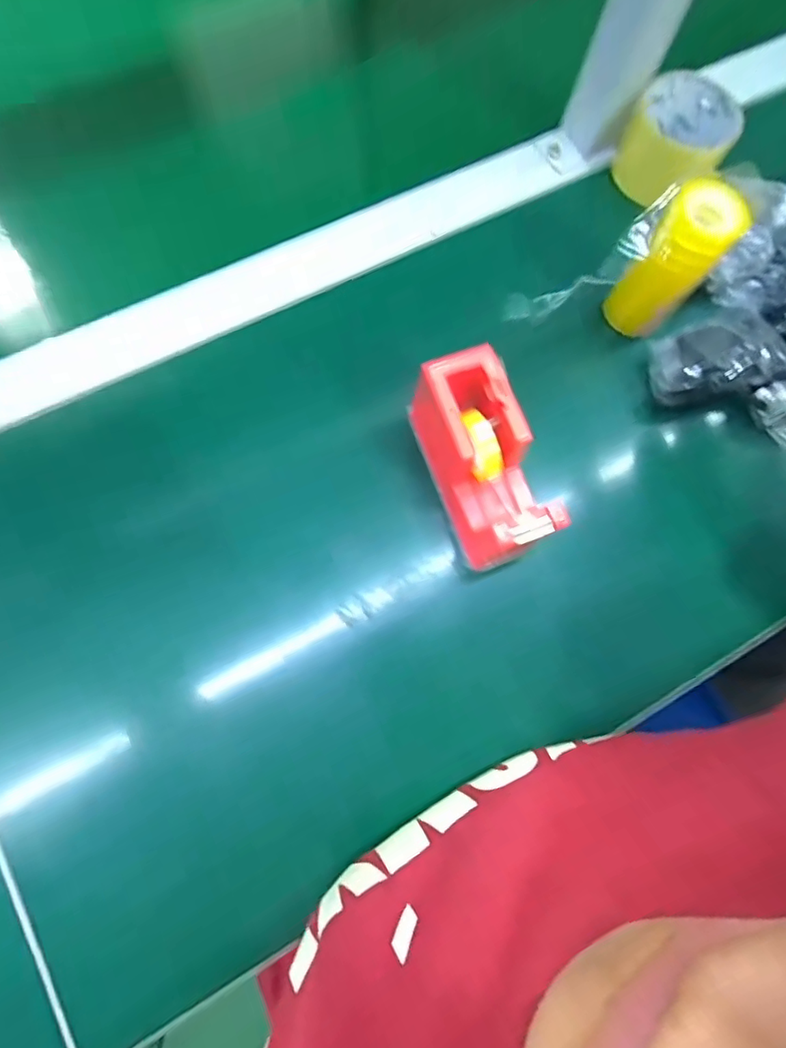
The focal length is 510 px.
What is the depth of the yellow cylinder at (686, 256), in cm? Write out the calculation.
Edges: (736, 188), (612, 330)
Physical size ≈ 14.0 cm
Size in pixels = √((736 − 612)² + (330 − 188)²) = 189 px
Depth = focal length × physical size / size in pixels = 510 × 14.0 / 189 = 37.8 cm
